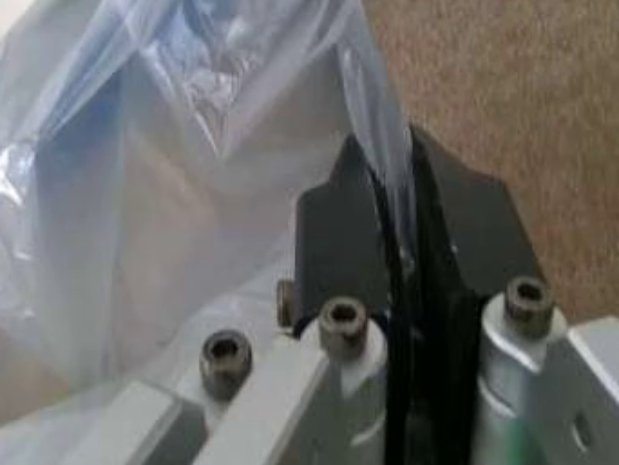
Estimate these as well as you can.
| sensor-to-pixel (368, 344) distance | 8.9 cm |
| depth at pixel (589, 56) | 36.4 cm |
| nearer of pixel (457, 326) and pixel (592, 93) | pixel (457, 326) |
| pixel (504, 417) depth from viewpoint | 9.1 cm |
